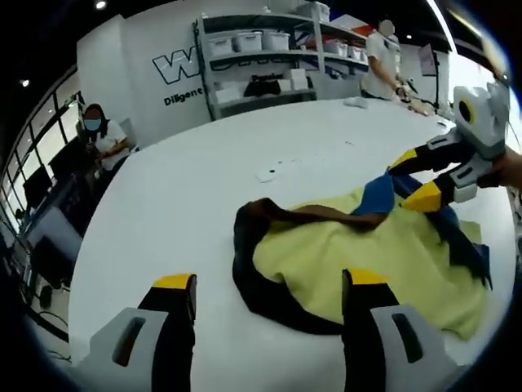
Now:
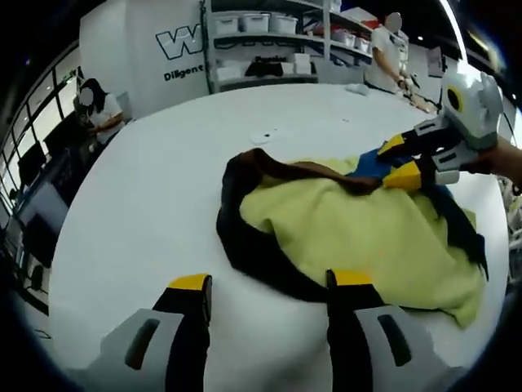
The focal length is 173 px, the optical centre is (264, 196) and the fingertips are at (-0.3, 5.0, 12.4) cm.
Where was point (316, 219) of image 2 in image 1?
[326, 263]
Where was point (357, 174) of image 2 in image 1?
[362, 210]
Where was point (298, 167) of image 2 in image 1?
[304, 213]
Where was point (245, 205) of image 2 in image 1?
[258, 255]
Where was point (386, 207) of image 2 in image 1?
[389, 240]
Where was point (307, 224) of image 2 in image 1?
[315, 271]
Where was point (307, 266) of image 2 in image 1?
[316, 306]
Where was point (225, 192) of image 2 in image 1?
[237, 241]
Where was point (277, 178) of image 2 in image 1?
[285, 221]
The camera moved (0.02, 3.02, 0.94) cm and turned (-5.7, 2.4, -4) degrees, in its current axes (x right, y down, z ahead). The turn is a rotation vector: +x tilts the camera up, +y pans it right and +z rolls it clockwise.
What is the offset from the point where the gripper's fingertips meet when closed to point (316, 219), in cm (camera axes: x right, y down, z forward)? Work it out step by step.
Same point in image 1: (326, 263)
Lens distortion: too large to triangulate
Estimated depth ≈ 14.1 cm
Right of the camera ≈ 4.4 cm
Down from the camera ≈ 1.9 cm
From the fingertips = (right, down, depth) - fingertips = (4.4, 1.9, 14.1) - (-0.3, 5.0, 12.4) = (4.7, -3.1, 1.7) cm
If I closed now, would that point be between the fingertips? no
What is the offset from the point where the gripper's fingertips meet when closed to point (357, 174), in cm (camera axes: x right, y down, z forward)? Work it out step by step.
Same point in image 1: (362, 210)
Lens distortion: too large to triangulate
Estimated depth ≈ 18.8 cm
Right of the camera ≈ 11.3 cm
Down from the camera ≈ -2.7 cm
From the fingertips = (right, down, depth) - fingertips = (11.3, -2.7, 18.8) - (-0.3, 5.0, 12.4) = (11.6, -7.7, 6.4) cm
If I closed now, would that point be between the fingertips? no
